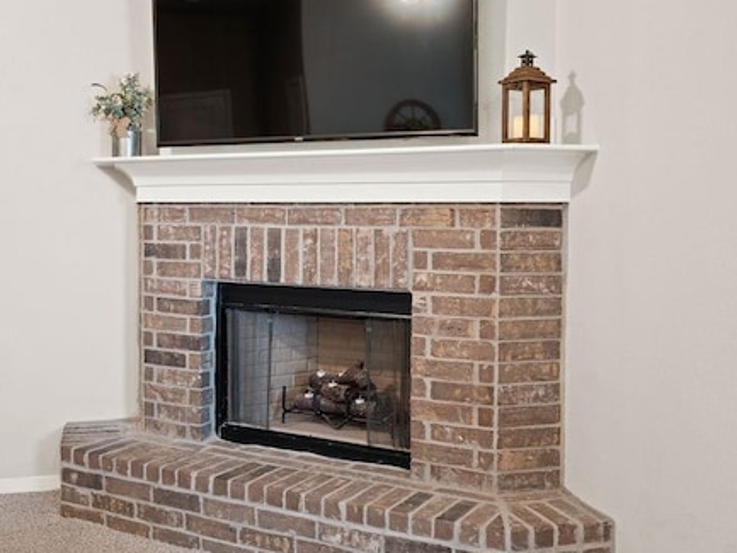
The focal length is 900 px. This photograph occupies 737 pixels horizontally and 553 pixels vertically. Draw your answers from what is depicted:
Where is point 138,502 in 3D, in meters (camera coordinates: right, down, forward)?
(-0.80, 0.79, 3.13)

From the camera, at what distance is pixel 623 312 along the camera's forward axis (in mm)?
2464

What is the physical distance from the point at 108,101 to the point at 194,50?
42cm

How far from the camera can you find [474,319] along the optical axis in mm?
2778

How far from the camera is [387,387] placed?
3.13m

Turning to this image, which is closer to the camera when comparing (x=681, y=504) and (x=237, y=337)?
(x=681, y=504)

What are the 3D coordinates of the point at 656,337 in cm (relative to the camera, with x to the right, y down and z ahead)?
(74, 16, 230)

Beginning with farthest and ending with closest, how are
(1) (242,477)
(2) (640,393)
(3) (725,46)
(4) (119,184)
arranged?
(4) (119,184) → (1) (242,477) → (2) (640,393) → (3) (725,46)

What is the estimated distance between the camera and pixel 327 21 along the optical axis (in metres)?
3.01

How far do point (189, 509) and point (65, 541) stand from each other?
451 millimetres

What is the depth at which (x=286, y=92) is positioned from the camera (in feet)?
10.2

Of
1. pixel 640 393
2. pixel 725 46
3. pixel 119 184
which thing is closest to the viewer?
pixel 725 46

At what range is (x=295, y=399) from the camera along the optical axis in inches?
135

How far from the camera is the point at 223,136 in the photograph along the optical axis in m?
3.28

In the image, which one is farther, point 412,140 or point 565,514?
point 412,140

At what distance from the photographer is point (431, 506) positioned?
2.67m

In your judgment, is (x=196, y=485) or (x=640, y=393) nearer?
(x=640, y=393)

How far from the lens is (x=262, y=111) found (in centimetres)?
318

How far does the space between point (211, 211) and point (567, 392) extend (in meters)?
1.43

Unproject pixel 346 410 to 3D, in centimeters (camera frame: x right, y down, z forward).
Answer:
(-8, 50, 332)

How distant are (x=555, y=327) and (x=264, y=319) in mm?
1138

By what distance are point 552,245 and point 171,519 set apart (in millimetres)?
1573

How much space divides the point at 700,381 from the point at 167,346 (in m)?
2.03
